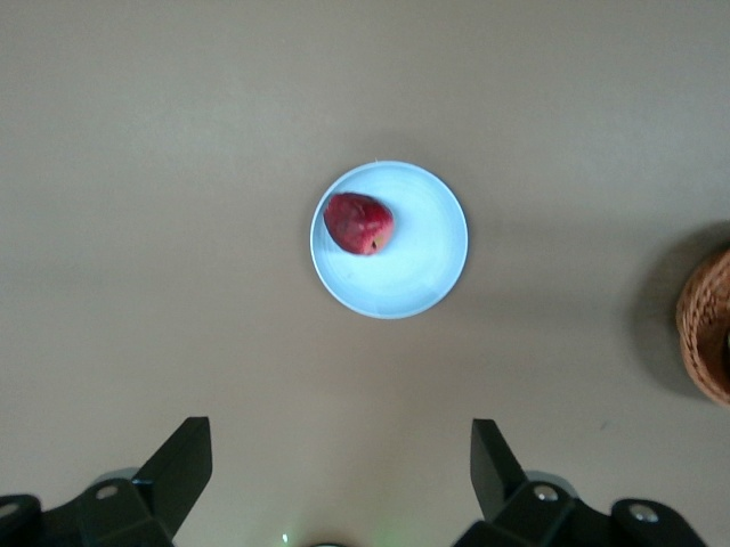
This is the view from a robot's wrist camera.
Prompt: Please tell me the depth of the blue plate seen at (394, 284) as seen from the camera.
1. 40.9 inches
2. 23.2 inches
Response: 2. 23.2 inches

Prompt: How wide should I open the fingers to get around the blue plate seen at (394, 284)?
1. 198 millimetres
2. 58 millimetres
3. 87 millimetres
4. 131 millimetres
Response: 1. 198 millimetres

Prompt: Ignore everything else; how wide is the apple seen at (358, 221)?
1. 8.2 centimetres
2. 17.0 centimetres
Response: 1. 8.2 centimetres

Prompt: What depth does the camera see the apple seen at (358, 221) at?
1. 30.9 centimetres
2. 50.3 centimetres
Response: 2. 50.3 centimetres

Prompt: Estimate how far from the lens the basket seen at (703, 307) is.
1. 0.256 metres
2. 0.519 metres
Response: 2. 0.519 metres

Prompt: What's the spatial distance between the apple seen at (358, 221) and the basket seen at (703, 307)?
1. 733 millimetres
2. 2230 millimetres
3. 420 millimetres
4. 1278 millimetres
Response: 3. 420 millimetres

